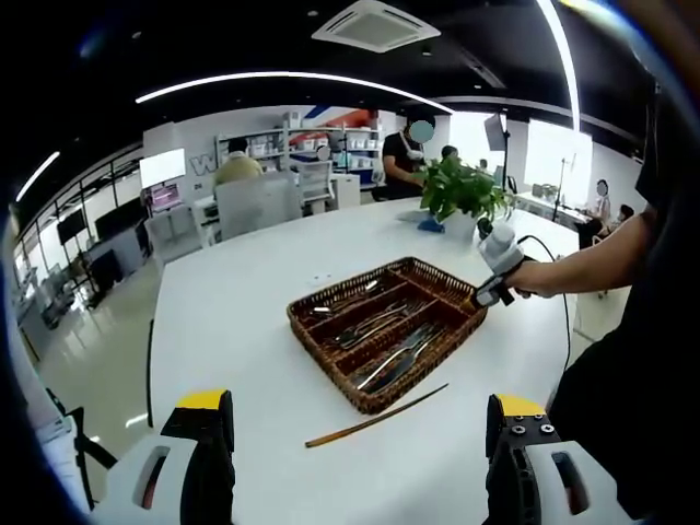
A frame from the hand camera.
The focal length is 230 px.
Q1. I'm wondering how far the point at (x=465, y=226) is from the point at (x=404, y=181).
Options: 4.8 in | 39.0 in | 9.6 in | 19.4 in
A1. 39.0 in

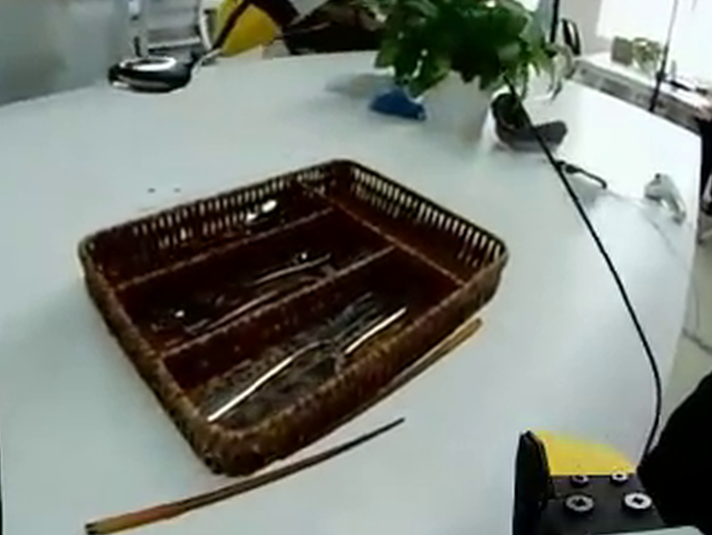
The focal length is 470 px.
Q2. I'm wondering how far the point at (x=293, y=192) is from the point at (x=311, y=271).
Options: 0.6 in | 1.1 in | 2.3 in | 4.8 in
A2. 4.8 in

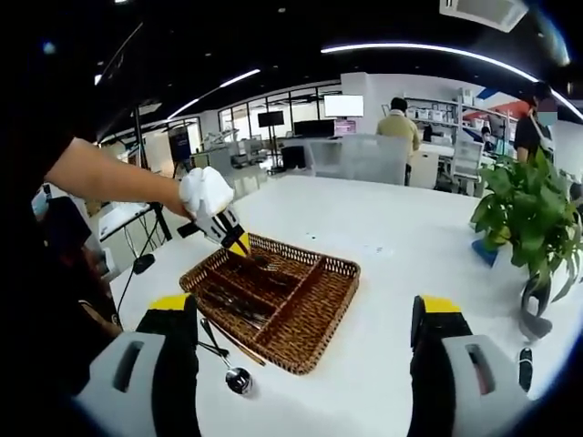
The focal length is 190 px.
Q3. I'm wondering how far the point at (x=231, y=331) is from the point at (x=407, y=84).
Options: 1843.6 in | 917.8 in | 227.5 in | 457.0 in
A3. 227.5 in

